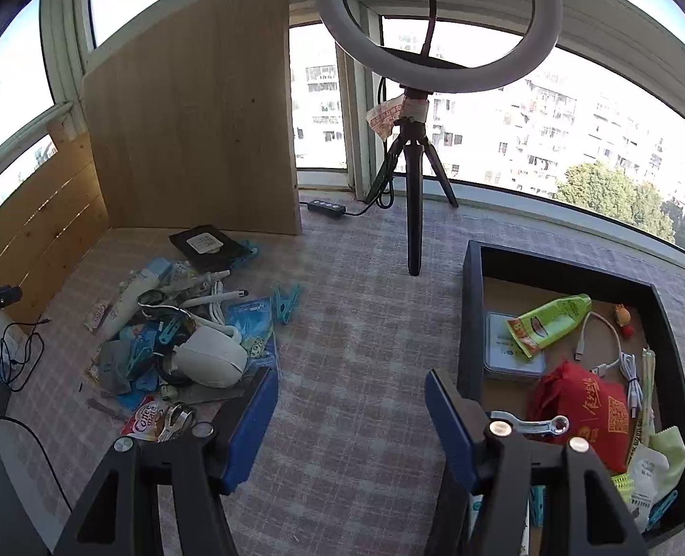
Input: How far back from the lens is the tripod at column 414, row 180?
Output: That's 12.8 inches.
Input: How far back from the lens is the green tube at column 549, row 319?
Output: That's 10.0 inches.
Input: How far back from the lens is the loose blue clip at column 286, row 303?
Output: That's 13.0 inches.
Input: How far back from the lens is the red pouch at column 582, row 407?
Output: That's 6.7 inches.
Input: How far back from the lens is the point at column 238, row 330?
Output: That's 12.2 inches.
